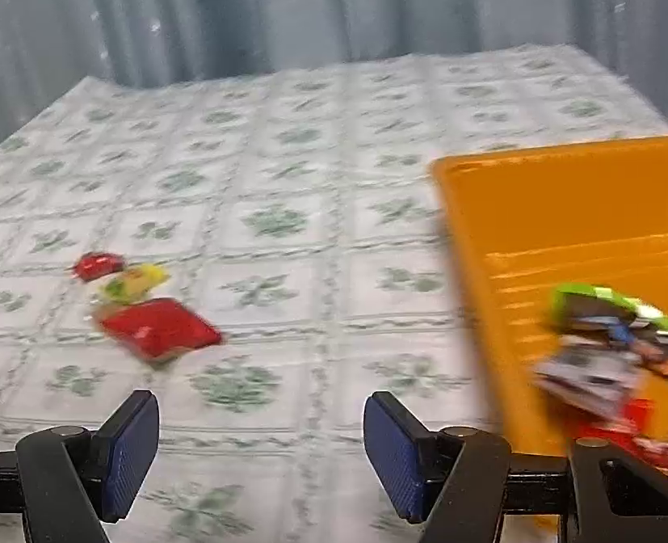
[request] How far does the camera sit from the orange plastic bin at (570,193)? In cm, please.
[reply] 37.8 cm
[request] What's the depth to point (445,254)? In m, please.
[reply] 0.405 m
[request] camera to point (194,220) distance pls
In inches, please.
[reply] 19.0 in
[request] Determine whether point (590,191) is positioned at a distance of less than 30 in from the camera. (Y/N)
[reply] Y
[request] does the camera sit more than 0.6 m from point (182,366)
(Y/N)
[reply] N
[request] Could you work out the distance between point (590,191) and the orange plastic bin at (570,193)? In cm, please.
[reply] 1.5 cm
